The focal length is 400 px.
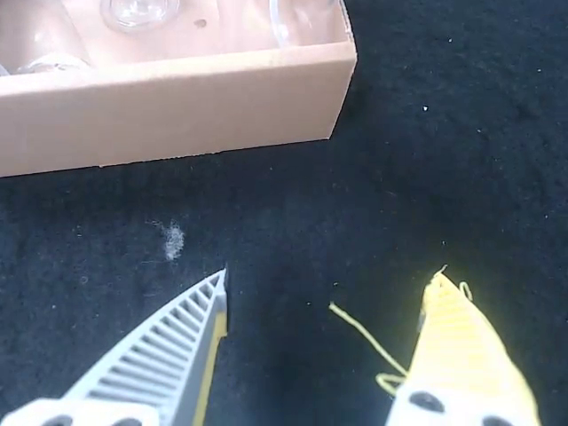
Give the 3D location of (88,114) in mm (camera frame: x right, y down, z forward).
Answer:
(-63, -32, 139)

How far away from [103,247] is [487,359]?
13.4cm

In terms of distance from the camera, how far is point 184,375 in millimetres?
82

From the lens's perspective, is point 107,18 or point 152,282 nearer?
point 152,282

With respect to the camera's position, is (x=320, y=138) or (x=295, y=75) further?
(x=320, y=138)

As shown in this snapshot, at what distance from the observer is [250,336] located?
149 mm

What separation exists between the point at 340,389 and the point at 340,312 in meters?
0.026

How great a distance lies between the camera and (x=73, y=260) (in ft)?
0.514

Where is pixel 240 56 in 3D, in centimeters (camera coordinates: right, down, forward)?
(-1.0, -4.8, 12.9)

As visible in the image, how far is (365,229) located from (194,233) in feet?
0.227

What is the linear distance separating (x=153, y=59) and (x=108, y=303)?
11.2cm

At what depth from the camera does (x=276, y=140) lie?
0.574 feet

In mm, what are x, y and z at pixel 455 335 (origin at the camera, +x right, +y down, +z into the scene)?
(45, 32, 100)

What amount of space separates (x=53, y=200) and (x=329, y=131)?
4.62 inches

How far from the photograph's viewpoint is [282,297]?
0.507 feet

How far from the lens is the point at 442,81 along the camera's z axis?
191 mm

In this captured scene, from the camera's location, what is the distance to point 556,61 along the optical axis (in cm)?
19.8

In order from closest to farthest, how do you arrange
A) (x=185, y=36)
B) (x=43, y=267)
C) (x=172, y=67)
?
1. (x=172, y=67)
2. (x=43, y=267)
3. (x=185, y=36)

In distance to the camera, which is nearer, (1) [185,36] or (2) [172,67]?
(2) [172,67]

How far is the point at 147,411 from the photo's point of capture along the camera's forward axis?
72 millimetres

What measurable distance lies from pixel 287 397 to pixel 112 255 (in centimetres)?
8.5

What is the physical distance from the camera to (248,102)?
14.7 cm

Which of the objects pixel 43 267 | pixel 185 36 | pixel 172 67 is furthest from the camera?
pixel 185 36
